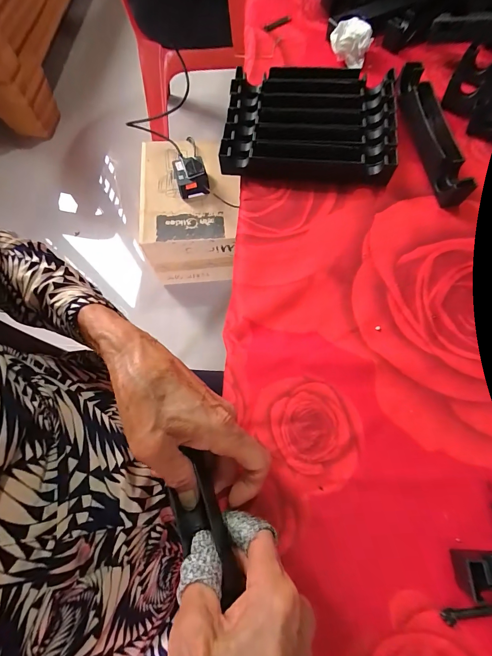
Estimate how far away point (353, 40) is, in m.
0.420
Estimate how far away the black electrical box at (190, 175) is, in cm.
74.1
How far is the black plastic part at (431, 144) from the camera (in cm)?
37.7
